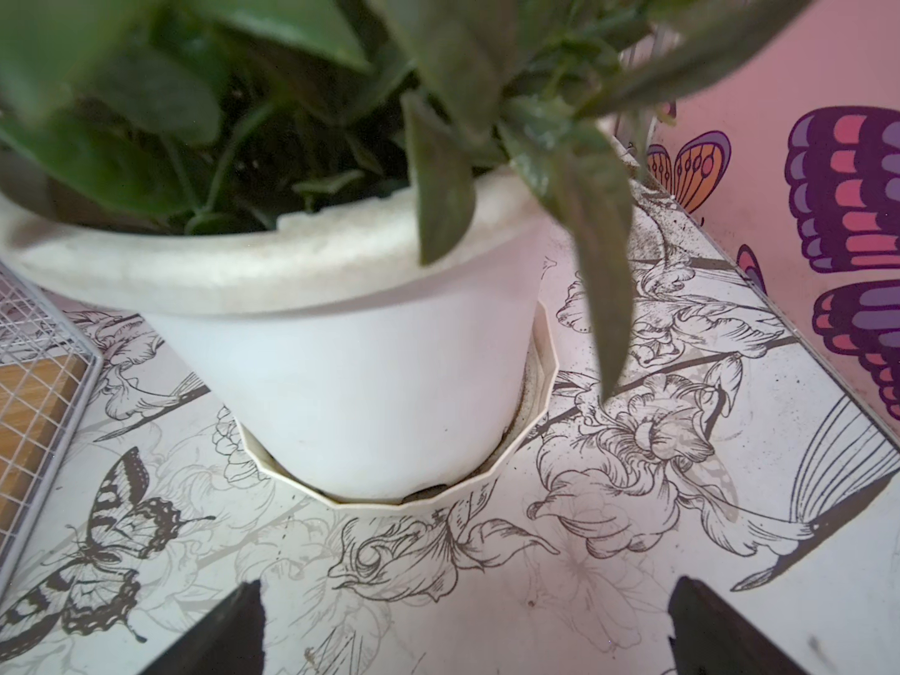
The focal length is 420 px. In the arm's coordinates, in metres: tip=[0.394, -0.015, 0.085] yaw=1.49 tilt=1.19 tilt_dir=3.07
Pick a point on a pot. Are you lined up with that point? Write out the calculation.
Pot: at (345, 363)
Where the gripper would land if lowered straight down: (473, 668)
Gap right in the image ≈ -0.028 m
Gap up in the image ≈ 0.042 m
Image right, in the arm's axes = (cos(yaw), sin(yaw)) = (cos(1.49), sin(1.49)) = (0.081, 0.997)
Image up, in the arm's axes = (-sin(yaw), cos(yaw)) = (-0.997, 0.081)
Move = gap right × image right + gap up × image up = -0.028 × (0.081, 0.997) + 0.042 × (-0.997, 0.081) = (-0.044, -0.025) m
Target = tip + move = (0.394, -0.015) + (-0.044, -0.025) = (0.350, -0.040) m
Distance to move = √((-0.044)² + (-0.025)²) = 0.051 m
Lined up (within 0.02 m)? 0.051 ≥ 0.02, so no
